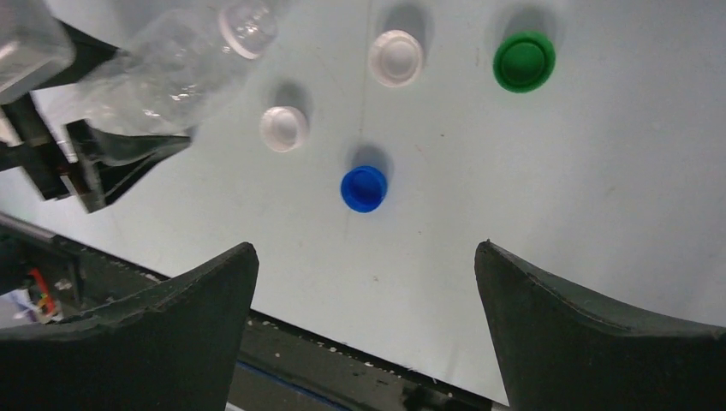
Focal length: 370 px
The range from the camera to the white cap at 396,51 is 8.6 in.
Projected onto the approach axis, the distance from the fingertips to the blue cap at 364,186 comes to 3.5 in.
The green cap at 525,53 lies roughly 5.4 in from the fingertips.
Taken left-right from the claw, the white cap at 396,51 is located 0.7 in to the right.
